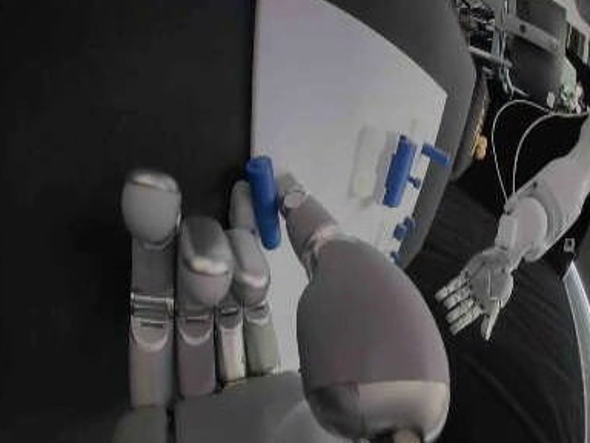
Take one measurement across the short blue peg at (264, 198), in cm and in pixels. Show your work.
Real size: about 5.3 cm
Edge pixels: (255, 158), (276, 247)
Apparent size = sqrt((276 - 255)^2 + (247 - 158)^2) = 91 px
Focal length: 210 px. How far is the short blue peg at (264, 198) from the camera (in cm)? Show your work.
Distance from the camera = focal length * real size / apparent size = 210 * 5.3 / 91 = 12.2 cm
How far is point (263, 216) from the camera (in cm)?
12.7
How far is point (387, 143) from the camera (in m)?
0.175
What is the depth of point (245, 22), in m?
0.078
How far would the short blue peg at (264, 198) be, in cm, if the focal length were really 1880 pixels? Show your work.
Distance from the camera = focal length * real size / apparent size = 1880 * 5.3 / 91 = 109.5 cm
